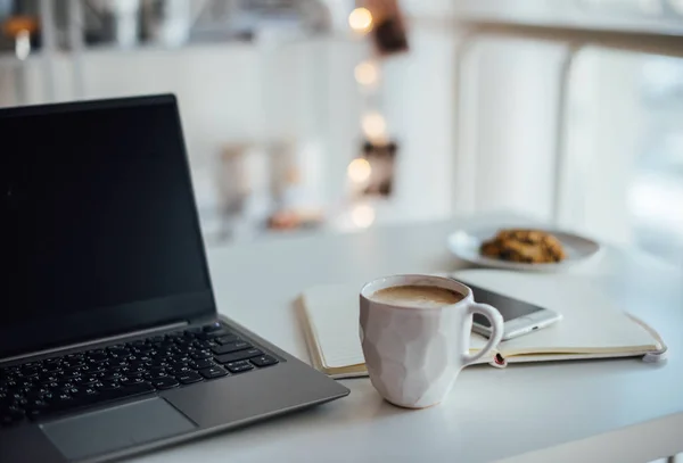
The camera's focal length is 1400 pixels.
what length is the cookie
0.08 metres
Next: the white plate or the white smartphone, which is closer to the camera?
The white smartphone
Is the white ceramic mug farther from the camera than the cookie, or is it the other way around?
The cookie
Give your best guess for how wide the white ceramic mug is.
0.11 metres
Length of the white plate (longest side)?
0.16 metres
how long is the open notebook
0.30 metres
